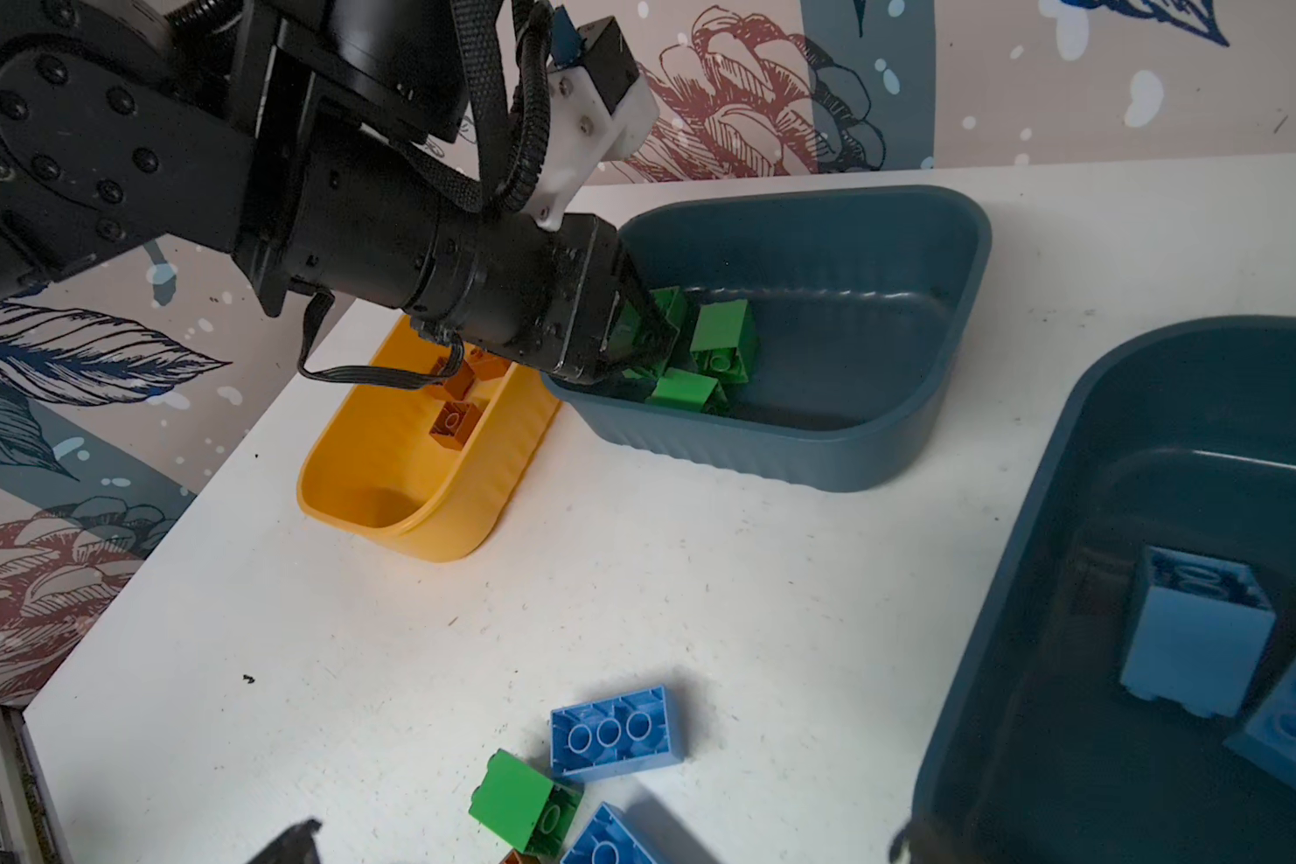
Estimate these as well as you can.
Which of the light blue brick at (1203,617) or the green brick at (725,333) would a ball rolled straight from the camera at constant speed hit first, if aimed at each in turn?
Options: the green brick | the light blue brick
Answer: the light blue brick
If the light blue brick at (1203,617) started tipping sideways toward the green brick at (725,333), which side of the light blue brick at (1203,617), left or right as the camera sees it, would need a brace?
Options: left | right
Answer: left
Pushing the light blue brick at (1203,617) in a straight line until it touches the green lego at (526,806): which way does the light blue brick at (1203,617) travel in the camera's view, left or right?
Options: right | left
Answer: left
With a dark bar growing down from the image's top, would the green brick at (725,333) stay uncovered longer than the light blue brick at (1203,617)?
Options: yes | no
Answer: no
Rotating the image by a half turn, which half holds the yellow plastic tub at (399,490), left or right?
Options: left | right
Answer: right
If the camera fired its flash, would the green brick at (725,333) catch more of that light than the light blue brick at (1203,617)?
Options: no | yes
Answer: no
